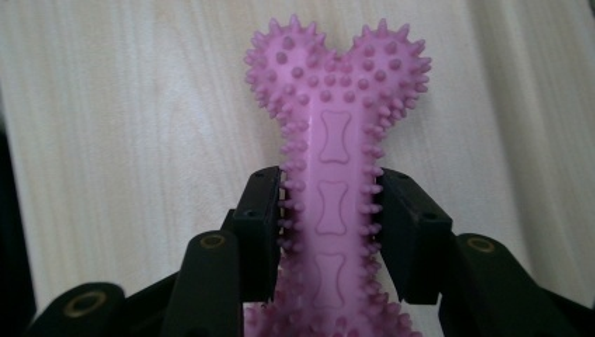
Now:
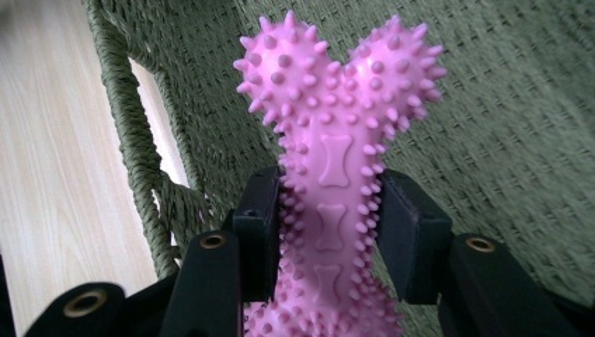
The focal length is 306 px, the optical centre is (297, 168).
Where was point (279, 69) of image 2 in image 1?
moved
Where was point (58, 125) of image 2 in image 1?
out of view
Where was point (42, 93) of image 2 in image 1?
out of view
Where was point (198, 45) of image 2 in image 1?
out of view
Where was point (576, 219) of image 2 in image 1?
out of view
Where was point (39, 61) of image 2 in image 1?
out of view
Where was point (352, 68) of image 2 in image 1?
moved
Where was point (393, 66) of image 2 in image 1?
moved
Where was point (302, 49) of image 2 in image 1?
moved
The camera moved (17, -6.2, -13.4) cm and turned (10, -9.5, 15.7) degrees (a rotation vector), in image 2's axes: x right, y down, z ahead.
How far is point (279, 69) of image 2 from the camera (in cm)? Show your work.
Match in image 1: it moved, so can't triangulate
Estimated depth ≈ 7.5 cm
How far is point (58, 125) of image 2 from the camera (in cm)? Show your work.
Match in image 1: out of view, so can't triangulate
Estimated depth ≈ 29.6 cm
